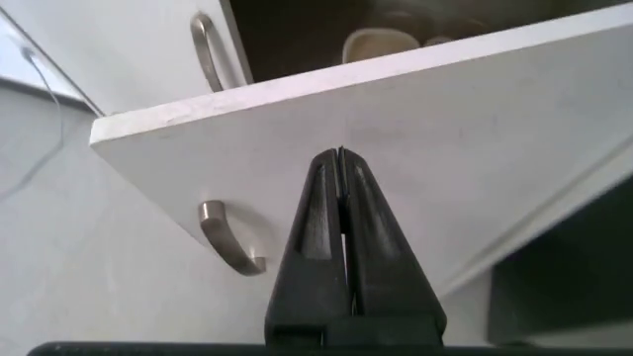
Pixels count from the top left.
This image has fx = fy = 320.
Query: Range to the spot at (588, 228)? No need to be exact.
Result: 21 inches
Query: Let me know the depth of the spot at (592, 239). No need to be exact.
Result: 21 inches
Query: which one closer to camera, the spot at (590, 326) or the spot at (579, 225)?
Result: the spot at (590, 326)
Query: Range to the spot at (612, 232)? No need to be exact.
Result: 19 inches
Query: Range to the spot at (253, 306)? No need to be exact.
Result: 31 inches
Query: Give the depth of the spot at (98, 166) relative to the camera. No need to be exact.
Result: 42 inches
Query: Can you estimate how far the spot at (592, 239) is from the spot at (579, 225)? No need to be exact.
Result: 2 inches
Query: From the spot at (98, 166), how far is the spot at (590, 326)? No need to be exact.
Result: 52 inches
